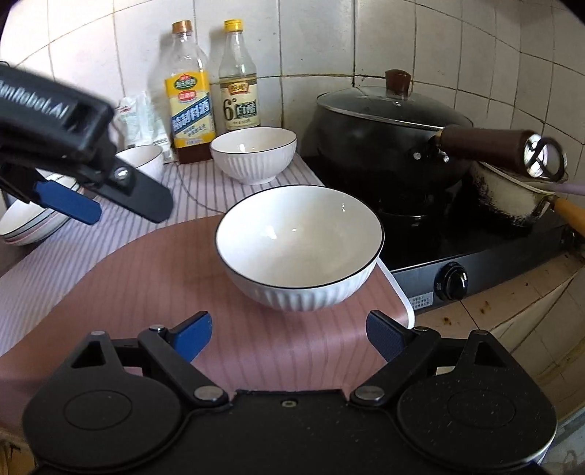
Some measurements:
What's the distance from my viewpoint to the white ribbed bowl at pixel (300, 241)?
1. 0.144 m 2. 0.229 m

2

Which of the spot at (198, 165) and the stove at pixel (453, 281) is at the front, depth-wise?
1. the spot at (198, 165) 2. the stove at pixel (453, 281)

2

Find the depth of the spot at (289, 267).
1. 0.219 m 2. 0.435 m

1

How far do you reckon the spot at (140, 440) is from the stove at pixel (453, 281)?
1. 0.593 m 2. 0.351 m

2

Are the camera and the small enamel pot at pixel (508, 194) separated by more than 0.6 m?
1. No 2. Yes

1

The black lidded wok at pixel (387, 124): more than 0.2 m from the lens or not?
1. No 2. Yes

2

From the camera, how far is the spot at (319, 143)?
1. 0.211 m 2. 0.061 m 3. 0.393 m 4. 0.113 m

3

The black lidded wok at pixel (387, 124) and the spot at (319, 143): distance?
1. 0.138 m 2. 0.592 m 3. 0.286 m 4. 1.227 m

1

